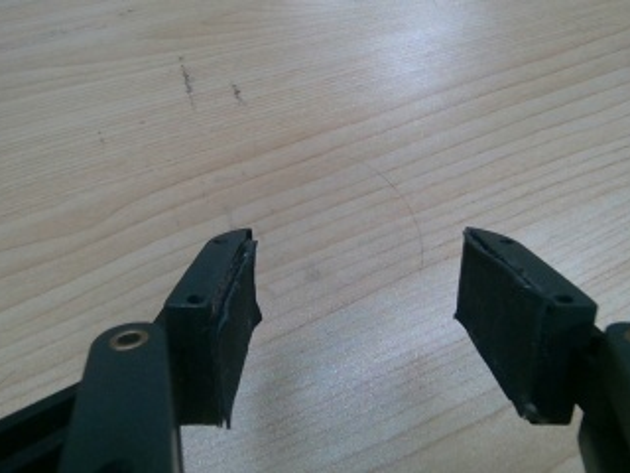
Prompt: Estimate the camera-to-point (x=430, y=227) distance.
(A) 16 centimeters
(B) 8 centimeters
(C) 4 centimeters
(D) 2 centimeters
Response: A

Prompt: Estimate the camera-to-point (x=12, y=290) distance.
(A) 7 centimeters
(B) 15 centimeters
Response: B

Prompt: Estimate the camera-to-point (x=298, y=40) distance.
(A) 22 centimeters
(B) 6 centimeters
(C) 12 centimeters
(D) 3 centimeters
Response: A

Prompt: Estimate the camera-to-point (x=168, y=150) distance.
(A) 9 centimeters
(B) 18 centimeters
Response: B

